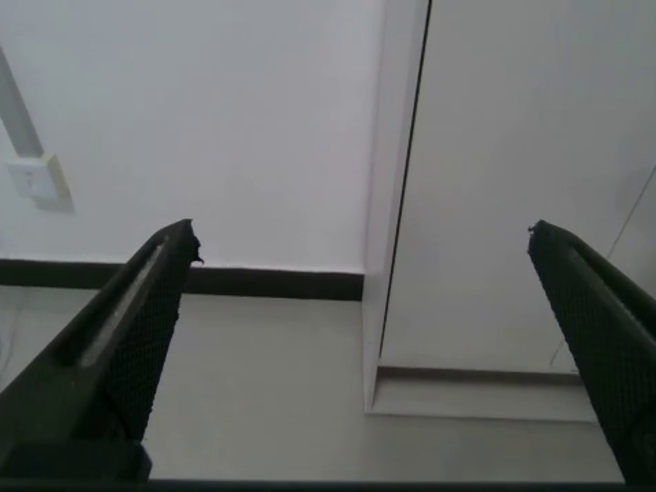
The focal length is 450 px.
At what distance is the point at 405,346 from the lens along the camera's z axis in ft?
1.63

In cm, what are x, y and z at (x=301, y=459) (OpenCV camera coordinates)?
(-3.3, 26.9, 55.2)

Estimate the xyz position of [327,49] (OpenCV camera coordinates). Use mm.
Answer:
(-1, -233, 528)

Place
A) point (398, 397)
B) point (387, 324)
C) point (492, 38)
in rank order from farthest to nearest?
point (398, 397) → point (387, 324) → point (492, 38)

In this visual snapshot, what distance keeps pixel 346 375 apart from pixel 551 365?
10.64 inches

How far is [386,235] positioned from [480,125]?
0.13 metres

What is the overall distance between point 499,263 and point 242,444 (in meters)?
0.39

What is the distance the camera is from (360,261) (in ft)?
2.31

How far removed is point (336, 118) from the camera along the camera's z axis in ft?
1.88

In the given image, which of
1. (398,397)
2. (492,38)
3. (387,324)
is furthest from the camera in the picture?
(398,397)

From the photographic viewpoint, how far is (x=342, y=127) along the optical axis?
0.58 m

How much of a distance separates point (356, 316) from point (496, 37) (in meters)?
0.49

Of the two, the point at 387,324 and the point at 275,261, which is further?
the point at 275,261

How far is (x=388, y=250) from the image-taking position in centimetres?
41.3

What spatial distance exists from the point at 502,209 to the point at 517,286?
0.10 metres

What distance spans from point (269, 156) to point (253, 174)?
0.04 meters

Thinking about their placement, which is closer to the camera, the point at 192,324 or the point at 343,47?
the point at 343,47

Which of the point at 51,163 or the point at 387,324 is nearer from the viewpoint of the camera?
the point at 387,324

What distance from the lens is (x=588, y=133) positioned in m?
0.34

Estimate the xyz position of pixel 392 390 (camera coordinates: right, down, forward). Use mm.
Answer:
(88, 195, 596)

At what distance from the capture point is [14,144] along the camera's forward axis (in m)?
0.59

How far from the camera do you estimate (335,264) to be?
70.7 centimetres

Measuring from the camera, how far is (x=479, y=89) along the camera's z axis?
0.33 meters
